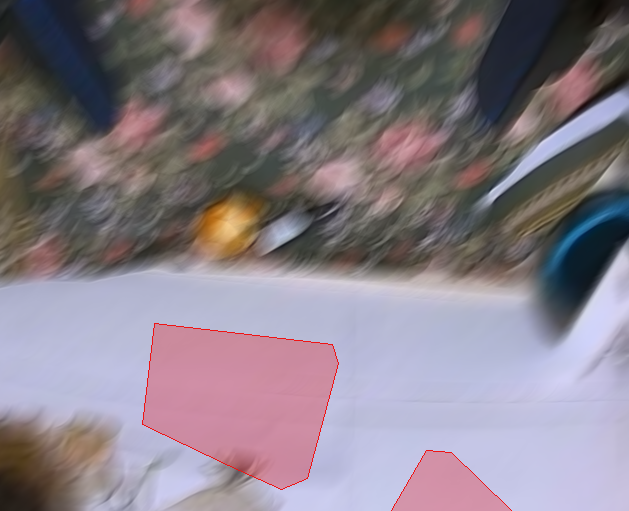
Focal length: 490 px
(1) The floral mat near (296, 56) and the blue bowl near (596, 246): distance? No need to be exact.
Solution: 37 centimetres or so.
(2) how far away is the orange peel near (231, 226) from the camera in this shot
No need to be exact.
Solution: Looks like 50 centimetres.
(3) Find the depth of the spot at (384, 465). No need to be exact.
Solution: About 42 centimetres.
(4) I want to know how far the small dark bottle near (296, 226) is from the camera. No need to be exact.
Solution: Its depth is about 49 centimetres.
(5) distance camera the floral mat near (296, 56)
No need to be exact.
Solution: 38 centimetres, roughly.
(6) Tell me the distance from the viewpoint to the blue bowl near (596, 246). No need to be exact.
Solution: Close to 47 centimetres.
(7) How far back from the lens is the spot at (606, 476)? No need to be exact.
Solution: Roughly 42 centimetres from the viewpoint.
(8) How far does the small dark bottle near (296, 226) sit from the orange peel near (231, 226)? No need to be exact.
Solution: About 7 centimetres apart.
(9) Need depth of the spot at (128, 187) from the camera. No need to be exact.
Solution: Roughly 50 centimetres.
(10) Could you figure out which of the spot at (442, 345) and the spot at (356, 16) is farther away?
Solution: I'd go with the spot at (442, 345).
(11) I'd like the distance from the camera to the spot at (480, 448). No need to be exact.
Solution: Its depth is about 44 centimetres.
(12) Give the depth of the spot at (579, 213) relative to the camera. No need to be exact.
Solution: Roughly 46 centimetres from the viewpoint.
